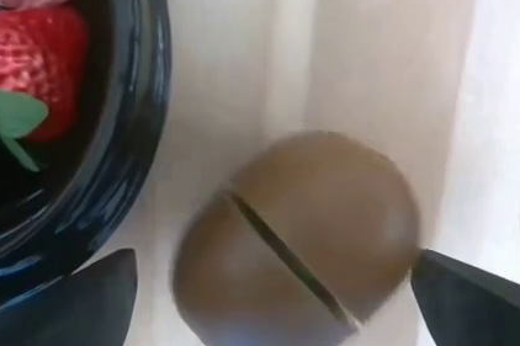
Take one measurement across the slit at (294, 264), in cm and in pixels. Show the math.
True span ≈ 4.3 cm
Opposite edges: (229, 192), (349, 324)
Apparent span = √((349 - 229)² + (324 - 192)²) = 178 px
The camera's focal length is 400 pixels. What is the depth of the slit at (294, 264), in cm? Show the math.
Distance = focal length · true span / apparent span = 400 · 4.3 / 178 = 9.7 cm
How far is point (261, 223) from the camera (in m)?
0.09
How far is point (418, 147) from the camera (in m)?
0.13
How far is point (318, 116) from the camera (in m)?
0.12
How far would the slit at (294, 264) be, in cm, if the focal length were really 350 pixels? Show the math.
Distance = focal length · true span / apparent span = 350 · 4.3 / 178 = 8.5 cm
